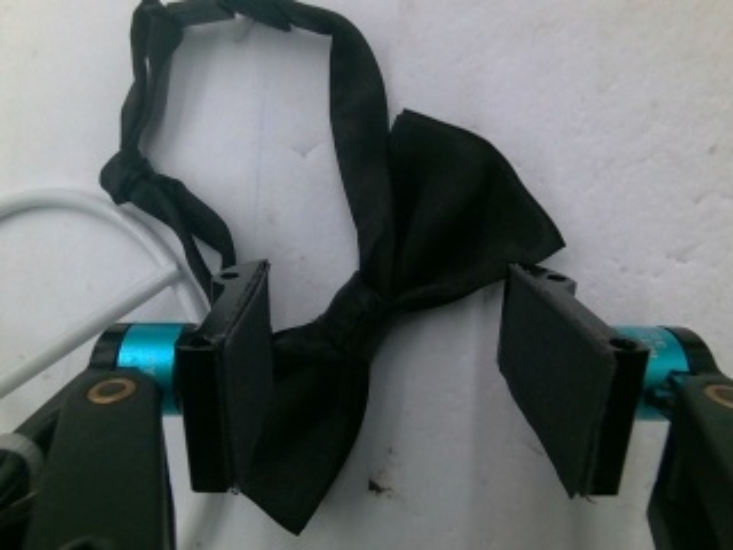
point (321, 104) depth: 13.3 cm.
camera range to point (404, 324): 12.5 cm.
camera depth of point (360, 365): 11.8 cm.
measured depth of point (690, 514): 6.5 cm.
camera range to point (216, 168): 14.0 cm.
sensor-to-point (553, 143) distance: 11.8 cm.
